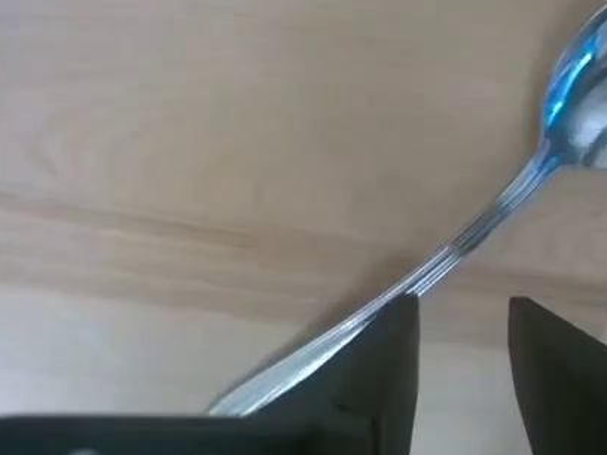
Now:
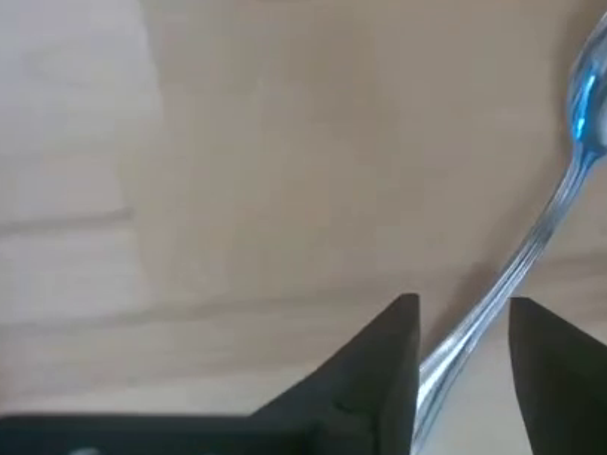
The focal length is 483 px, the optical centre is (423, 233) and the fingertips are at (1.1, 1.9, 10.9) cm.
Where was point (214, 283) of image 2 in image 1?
[84, 176]
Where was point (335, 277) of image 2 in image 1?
[228, 213]
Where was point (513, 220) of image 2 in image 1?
[449, 212]
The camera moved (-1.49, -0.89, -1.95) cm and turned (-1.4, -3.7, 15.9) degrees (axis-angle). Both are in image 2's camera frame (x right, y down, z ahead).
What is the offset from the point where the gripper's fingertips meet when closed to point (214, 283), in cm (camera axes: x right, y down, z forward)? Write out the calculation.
In image 1: (84, 176)
Lens distortion: small
Corrected for the turn = (84, 176) rotated by (1.4, 3.7, -15.9) degrees = (124, 254)
Disparity in x = 124 - 214 = -90 px
Pixels from centre = 124 - 423 = -299 px
Depth = (focal length · move right - pixels from centre · move ahead) / disparity = (483 · (-1.49) - (-299) · (-1.95)) / (-90) = (-719.67 - 583.05) / (-90) = -1302.72 / (-90) = 14.5 cm
Right of the camera = (x - centre x) · depth / focal length = (214 - 423) · 14.5 / 483 = -6.3 cm
Down from the camera = (y - centre y) · depth / focal length = (283 - 233) · 14.5 / 483 = 1.5 cm
From the fingertips = (right, down, depth) - fingertips = (-6.3, 1.5, 14.5) - (1.1, 1.9, 10.9) = (-7.4, -0.4, 3.6) cm
Would closing now pinch that exact spot? no
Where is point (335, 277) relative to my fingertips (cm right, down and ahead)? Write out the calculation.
In image 1: (228, 213)
Lens distortion: small
Corrected for the turn = (228, 213) rotated by (1.4, 3.7, -15.9) degrees = (263, 251)
Disparity in x = 263 - 335 = -72 px
Pixels from centre = 263 - 423 = -160 px
Depth = (focal length · move right - pixels from centre · move ahead) / disparity = (483 · (-1.49) - (-160) · (-1.95)) / (-72) = (-719.67 - 312) / (-72) = -1031.67 / (-72) = 14.3 cm
Right of the camera = (x - centre x) · depth / focal length = (335 - 423) · 14.3 / 483 = -2.6 cm
Down from the camera = (y - centre y) · depth / focal length = (277 - 233) · 14.3 / 483 = 1.3 cm
From the fingertips = (right, down, depth) - fingertips = (-2.6, 1.3, 14.3) - (1.1, 1.9, 10.9) = (-3.7, -0.6, 3.4) cm
Would closing now pinch that exact spot? no
